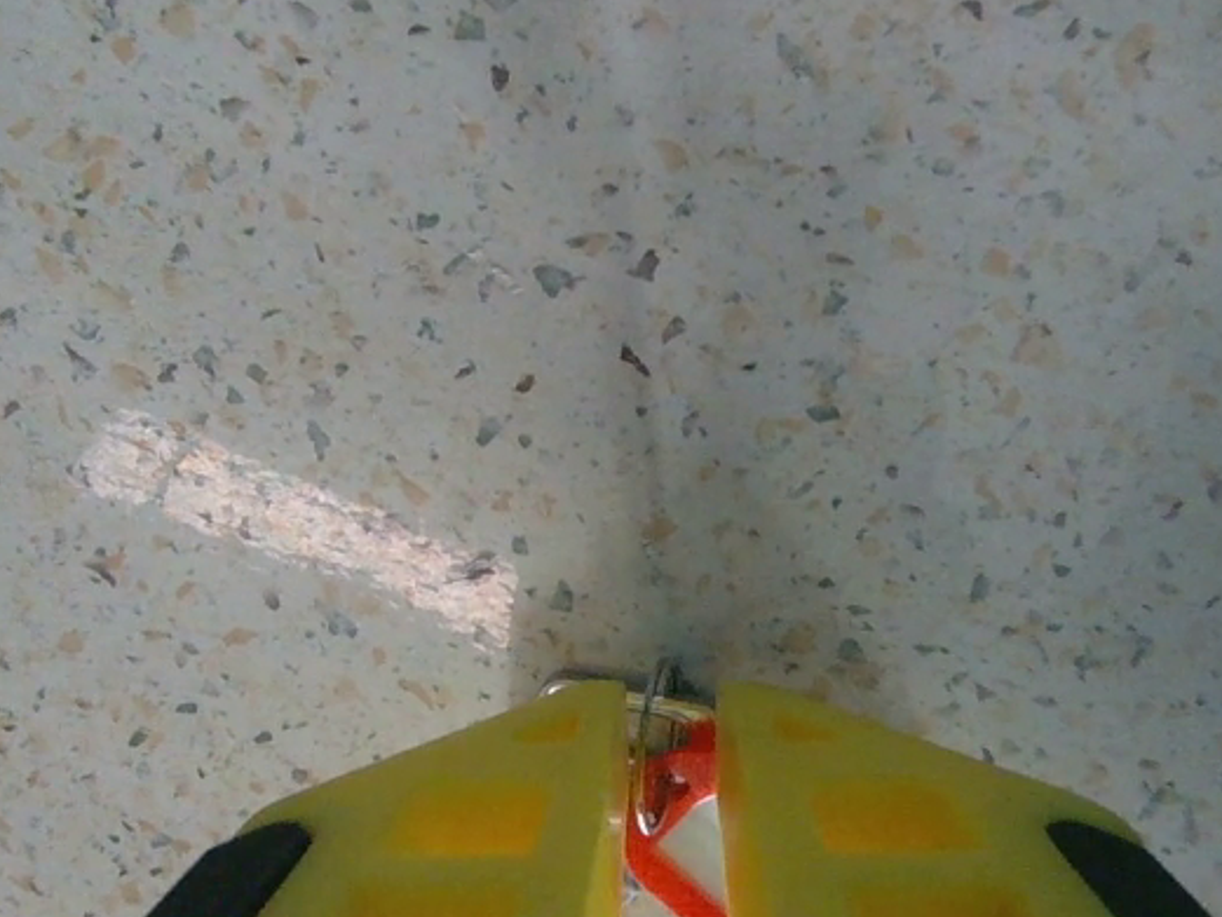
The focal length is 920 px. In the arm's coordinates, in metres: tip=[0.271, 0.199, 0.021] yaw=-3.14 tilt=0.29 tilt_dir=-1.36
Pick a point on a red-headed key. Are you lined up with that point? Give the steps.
Red-headed key: pixel (679, 826)
Where the gripper would land: (677, 670)
Offset right in the image ≈ 0.001 m
Offset up in the image ≈ -0.020 m
Image right, in the arm's axes = (cos(yaw), sin(yaw)) = (cos(-3.14), sin(-3.14)) = (-1.000, -0.002)
Image up, in the arm's axes = (-sin(yaw), cos(yaw)) = (0.002, -1.000)
Move = offset right · image right + offset up · image up = 0.001 · (-1.000, -0.002) + (-0.020) · (0.002, -1.000) = (-0.001, 0.020) m
New position = tip + move = (0.271, 0.199) + (-0.001, 0.020) = (0.270, 0.219) m
Length of the move = √((-0.001)² + 0.020²) = 0.02002 m
Lined up (within 0.02 m)? 0.02002 ≥ 0.02, so no
